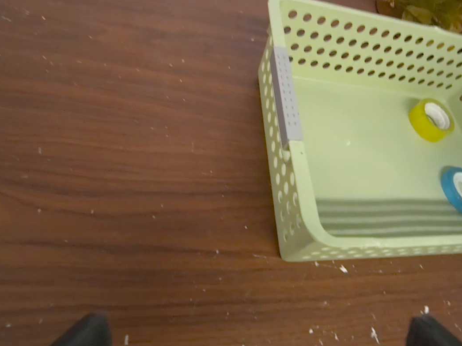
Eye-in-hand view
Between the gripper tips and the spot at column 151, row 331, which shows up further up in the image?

The gripper tips

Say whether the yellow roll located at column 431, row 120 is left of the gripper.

Nope

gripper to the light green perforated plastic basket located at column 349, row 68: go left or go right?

Right

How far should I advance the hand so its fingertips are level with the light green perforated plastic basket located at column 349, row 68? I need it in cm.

About 29.1cm

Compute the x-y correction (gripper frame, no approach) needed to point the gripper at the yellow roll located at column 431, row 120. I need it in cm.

Right: 22.0cm, down: 5.5cm

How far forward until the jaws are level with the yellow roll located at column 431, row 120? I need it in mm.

About 291mm

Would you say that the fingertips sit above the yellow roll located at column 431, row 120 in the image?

Nope

